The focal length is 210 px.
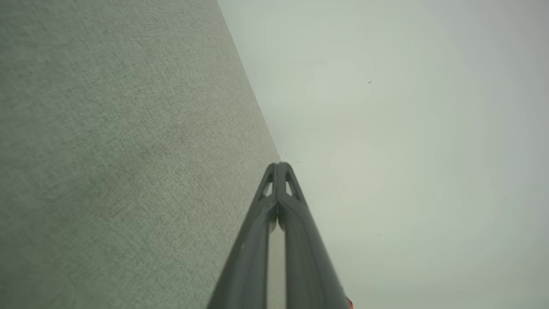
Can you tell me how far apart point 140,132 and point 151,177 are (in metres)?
0.036

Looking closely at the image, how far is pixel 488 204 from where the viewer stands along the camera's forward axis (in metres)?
0.640

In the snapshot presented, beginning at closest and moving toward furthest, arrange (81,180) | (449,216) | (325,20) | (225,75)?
(81,180) → (225,75) → (325,20) → (449,216)

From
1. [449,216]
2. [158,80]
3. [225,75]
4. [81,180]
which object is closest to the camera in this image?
[81,180]

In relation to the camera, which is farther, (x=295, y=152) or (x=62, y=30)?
(x=295, y=152)

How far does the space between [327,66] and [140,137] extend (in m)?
0.477

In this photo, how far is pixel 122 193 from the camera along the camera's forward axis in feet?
0.453

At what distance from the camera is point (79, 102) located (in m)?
0.123

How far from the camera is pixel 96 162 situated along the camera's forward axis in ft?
0.414

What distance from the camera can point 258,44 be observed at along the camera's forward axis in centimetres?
50.2

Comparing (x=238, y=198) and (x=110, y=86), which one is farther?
(x=238, y=198)

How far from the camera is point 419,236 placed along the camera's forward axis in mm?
748

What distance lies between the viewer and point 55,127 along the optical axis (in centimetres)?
11.0

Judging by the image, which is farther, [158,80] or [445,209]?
[445,209]

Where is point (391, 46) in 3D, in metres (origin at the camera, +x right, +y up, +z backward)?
(0.271, 0.276, -0.474)

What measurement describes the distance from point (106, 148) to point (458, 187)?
85.3cm

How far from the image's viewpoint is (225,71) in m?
0.345

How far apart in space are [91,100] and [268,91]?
46.4 cm

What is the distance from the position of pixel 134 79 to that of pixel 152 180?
0.083m

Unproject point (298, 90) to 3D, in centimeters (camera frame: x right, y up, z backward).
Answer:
(6.1, 19.5, -54.6)

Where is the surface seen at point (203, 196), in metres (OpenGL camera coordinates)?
(-0.073, -0.032, -0.207)

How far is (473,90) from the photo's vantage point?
49.5 centimetres

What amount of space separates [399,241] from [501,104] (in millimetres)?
536
